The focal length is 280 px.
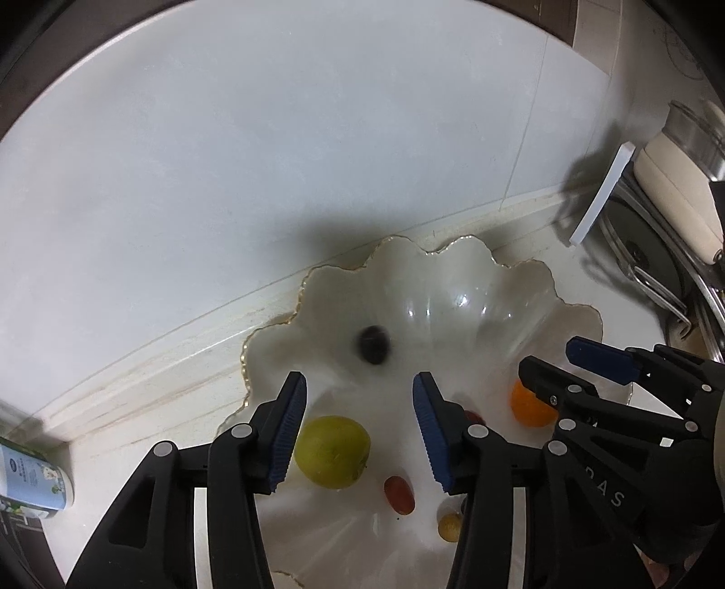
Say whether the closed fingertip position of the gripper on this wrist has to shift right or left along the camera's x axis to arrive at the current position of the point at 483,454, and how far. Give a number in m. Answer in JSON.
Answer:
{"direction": "right", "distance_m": 0.034}

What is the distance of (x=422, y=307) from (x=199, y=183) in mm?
177

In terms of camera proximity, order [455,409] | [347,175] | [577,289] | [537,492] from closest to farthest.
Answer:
1. [537,492]
2. [455,409]
3. [347,175]
4. [577,289]

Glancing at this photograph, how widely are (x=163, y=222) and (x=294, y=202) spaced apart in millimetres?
76

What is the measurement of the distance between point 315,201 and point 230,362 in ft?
0.486

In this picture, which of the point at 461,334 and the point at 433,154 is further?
the point at 461,334

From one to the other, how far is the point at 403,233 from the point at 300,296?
9.9cm

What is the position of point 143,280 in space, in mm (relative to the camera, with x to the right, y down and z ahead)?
(-131, -16, 131)

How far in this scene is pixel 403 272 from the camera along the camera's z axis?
20.5cm

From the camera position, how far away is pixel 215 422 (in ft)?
0.649

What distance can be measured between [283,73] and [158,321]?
17.3cm

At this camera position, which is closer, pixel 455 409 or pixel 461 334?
pixel 455 409

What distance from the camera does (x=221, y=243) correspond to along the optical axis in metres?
0.146

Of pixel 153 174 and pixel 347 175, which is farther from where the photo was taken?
pixel 347 175

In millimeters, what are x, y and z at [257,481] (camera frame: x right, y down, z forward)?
(-27, 47, 60)

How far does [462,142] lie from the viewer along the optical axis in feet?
0.543

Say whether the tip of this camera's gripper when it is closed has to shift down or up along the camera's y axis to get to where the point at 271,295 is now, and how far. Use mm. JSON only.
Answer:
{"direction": "up", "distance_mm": 43}

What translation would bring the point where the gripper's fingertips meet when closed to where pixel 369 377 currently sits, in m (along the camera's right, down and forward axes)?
(0.009, 0.019, 0.078)

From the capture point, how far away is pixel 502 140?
177 millimetres

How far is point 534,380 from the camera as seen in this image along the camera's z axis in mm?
122

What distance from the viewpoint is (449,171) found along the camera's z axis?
185 mm

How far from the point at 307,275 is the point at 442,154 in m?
0.127

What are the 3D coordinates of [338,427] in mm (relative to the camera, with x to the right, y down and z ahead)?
(-12, 71, 152)

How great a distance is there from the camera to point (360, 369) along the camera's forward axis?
0.208 meters

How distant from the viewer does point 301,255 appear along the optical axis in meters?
0.187

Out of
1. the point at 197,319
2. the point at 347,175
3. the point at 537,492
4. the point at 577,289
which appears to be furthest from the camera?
the point at 577,289

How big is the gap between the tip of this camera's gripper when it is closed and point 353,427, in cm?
4.5
